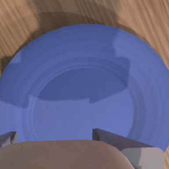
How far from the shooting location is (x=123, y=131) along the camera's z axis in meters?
0.229

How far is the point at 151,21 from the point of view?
0.212 m

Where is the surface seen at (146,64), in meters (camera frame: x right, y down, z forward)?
(0.062, -0.020, 0.206)

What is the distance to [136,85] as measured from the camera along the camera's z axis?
0.705ft

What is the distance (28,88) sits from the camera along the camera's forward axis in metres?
0.192

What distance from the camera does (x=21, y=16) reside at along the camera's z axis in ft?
0.607

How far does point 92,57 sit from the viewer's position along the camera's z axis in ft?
0.653

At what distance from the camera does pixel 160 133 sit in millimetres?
227

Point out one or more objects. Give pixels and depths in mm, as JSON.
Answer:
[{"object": "plate", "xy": [86, 88], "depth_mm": 209}]

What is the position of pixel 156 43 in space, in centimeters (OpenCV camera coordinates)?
(7.5, -4.4, 21.8)

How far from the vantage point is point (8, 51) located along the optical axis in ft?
0.622
